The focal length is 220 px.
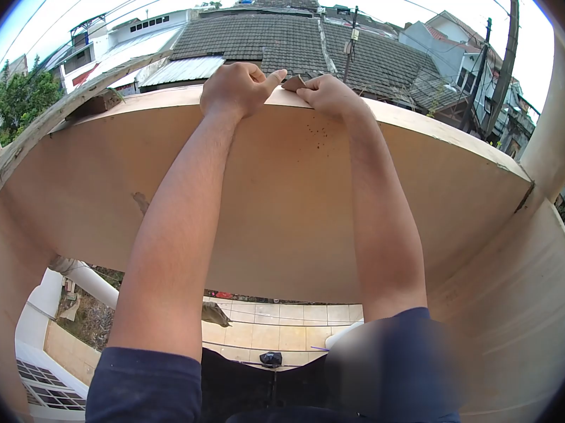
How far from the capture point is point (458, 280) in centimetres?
75.5

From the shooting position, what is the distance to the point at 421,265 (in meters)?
0.231

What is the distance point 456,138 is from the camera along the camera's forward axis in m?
0.364

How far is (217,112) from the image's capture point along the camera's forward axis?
261mm

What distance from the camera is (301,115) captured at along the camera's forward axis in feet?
1.079

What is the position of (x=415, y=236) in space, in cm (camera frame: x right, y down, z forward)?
(16.9, 3.2, 23.6)

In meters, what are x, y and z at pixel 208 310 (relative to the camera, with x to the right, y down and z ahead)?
(-0.532, 0.717, 1.387)

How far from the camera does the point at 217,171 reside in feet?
0.767

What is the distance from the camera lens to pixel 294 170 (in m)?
0.419

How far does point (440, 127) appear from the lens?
381 millimetres

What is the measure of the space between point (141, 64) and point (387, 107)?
2.326 ft

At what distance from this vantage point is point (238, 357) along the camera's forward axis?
244.7 centimetres

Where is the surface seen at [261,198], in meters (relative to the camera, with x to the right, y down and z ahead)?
(-0.048, -0.029, 0.501)

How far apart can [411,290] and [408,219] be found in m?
0.090

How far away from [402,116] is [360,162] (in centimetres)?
21.7
